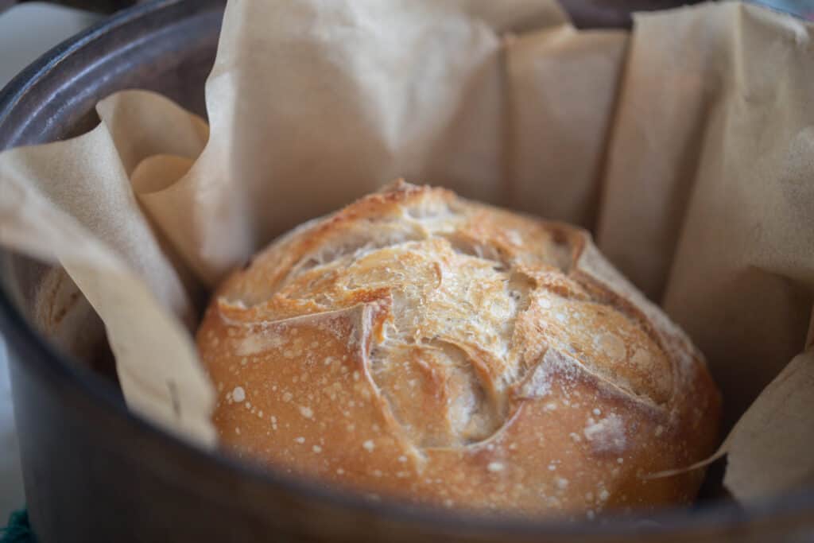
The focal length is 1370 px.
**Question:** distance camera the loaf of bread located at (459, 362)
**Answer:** Seen from the camera, the loaf of bread located at (459, 362) lies at a depth of 506 mm.

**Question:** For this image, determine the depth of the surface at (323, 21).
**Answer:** The camera is separated from the surface at (323, 21) by 580 mm.

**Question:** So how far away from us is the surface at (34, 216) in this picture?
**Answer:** In camera coordinates, the surface at (34, 216) has a depth of 411 mm.

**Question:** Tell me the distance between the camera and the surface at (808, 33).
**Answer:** The distance from the camera to the surface at (808, 33) comes out to 560 mm.

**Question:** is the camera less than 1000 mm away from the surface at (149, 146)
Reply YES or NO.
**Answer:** YES

